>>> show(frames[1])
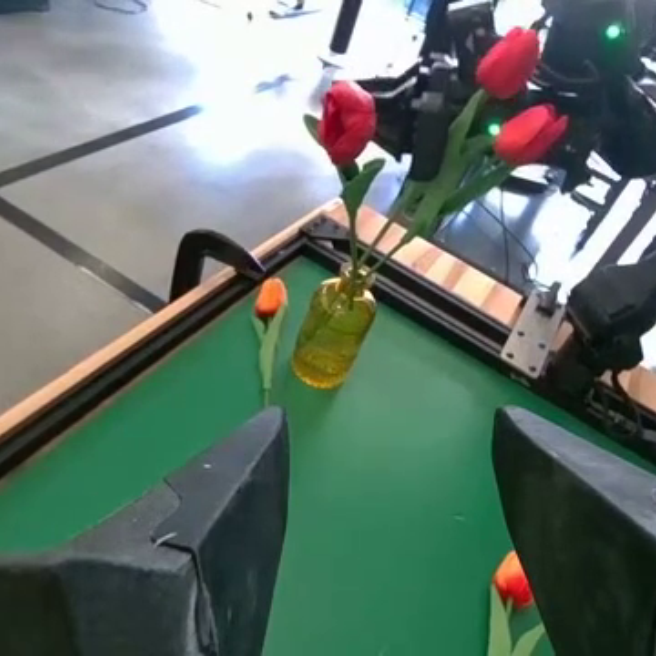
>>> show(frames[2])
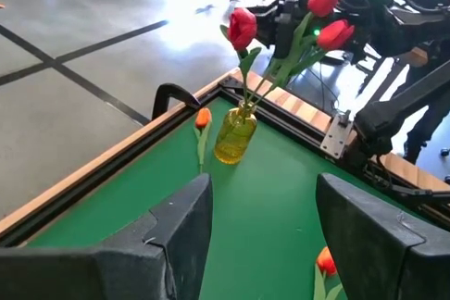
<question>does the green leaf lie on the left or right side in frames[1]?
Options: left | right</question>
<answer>right</answer>
